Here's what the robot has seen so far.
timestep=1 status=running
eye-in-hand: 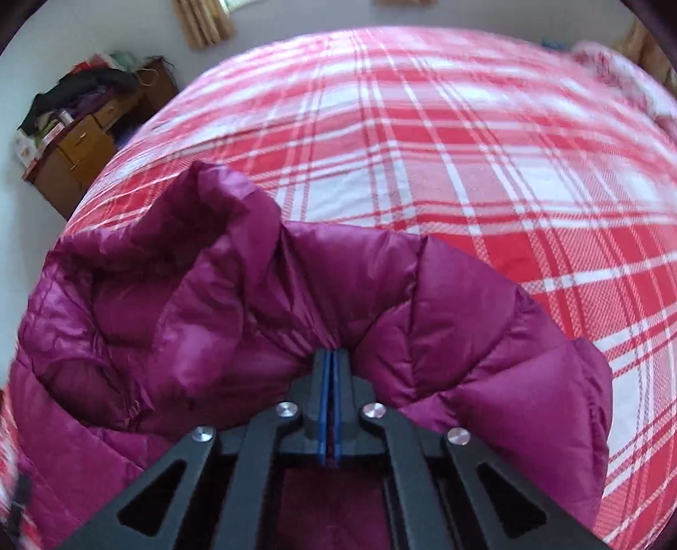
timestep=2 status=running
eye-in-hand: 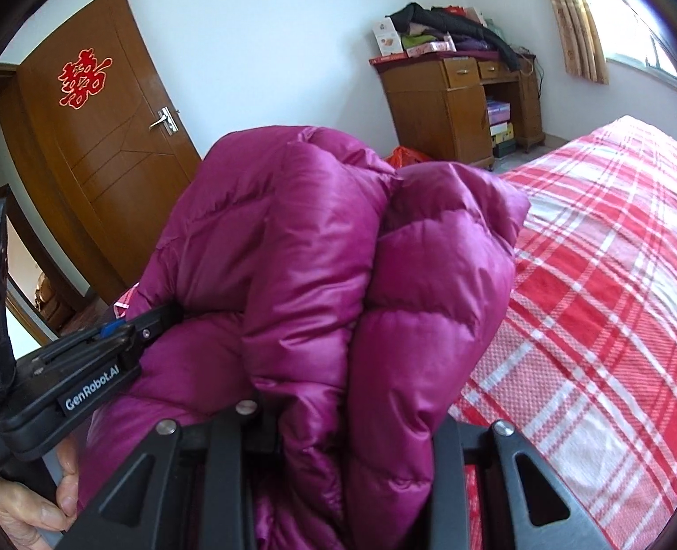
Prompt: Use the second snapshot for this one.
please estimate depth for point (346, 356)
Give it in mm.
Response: 80 mm

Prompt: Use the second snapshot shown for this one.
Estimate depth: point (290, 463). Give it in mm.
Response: 63 mm

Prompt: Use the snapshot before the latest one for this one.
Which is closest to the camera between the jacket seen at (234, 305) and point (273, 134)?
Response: the jacket seen at (234, 305)

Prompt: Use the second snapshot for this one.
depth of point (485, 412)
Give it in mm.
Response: 97 mm

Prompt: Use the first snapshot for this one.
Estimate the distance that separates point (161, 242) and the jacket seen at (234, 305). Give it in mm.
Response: 70 mm

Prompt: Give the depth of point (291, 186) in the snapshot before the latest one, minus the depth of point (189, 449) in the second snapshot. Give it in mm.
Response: 135 mm

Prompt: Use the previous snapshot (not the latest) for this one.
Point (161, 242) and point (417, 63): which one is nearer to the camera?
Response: point (161, 242)

